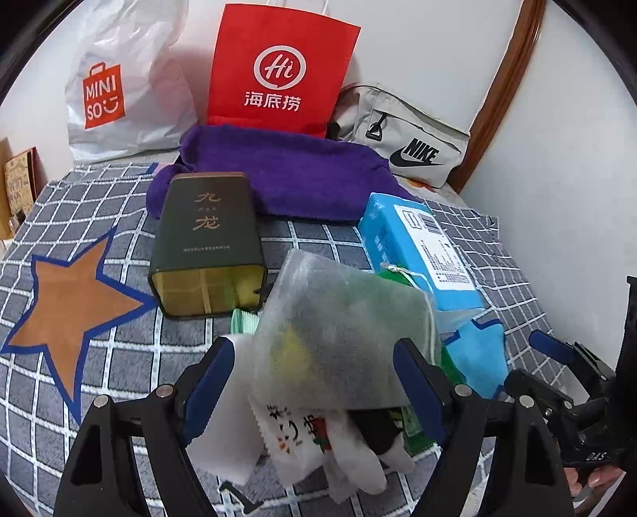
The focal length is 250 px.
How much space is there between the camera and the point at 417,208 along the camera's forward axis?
0.27 metres

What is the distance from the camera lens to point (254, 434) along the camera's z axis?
0.366 ft

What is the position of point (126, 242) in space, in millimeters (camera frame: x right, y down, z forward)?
(-186, -33, 188)

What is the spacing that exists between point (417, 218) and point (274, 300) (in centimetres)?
19.7

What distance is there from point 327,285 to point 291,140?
13.65 inches

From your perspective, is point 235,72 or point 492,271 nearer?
point 235,72

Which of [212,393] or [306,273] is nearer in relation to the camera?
[212,393]

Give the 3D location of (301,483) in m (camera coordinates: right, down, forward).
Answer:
(-0.009, 0.139, 0.121)

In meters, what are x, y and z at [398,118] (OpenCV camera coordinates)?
(0.167, -0.315, 0.392)

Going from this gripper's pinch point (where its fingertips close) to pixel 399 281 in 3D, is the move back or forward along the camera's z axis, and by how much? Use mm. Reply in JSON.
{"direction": "forward", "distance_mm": 30}

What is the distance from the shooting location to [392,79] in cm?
42.0

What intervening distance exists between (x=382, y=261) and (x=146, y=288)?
0.749 ft

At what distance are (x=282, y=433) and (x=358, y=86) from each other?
0.53 m

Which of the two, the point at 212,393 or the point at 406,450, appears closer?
the point at 212,393

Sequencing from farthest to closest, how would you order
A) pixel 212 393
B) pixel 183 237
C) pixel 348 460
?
pixel 183 237 > pixel 348 460 > pixel 212 393

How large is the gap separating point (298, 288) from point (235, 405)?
74 mm

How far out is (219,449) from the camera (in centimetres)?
10.1

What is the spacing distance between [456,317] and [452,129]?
0.48 metres

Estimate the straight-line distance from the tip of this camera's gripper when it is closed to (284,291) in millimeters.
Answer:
32

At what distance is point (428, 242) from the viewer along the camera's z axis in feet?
0.76

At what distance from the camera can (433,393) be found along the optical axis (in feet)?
0.23

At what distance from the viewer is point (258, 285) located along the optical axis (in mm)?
167

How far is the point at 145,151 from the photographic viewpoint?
0.982 feet

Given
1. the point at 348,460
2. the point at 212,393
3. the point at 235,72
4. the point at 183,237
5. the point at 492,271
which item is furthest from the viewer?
the point at 492,271

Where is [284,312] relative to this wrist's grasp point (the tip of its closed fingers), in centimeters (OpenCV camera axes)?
(-1.7, -1.5, 0.2)

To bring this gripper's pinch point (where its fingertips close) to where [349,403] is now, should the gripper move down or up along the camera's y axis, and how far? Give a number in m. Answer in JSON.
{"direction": "down", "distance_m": 0.034}

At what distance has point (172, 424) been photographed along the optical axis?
0.05 m
